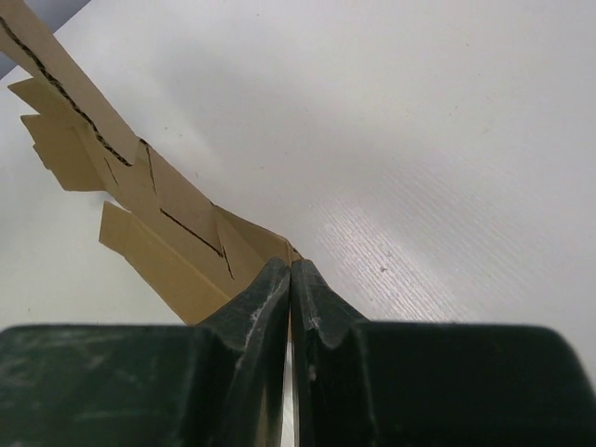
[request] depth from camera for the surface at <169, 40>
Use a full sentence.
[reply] The surface at <169, 40> lies at roughly 48.9 cm from the camera.
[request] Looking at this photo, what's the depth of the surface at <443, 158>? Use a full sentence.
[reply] From the viewpoint of this photo, the surface at <443, 158> is 28.0 cm away.
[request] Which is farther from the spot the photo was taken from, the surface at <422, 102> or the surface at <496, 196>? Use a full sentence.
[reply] Seen from the camera, of the surface at <422, 102> and the surface at <496, 196> the further one is the surface at <422, 102>.
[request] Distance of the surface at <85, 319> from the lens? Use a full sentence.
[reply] Along the camera's viewing axis, the surface at <85, 319> is 34.8 cm out.
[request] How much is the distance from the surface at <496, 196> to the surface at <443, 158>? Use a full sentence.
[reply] In the real scene, the surface at <496, 196> and the surface at <443, 158> are separated by 4.8 cm, point to point.
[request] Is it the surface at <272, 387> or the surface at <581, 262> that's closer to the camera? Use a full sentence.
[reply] Weighing the surface at <272, 387> against the surface at <581, 262> for camera distance, the nearer is the surface at <272, 387>.
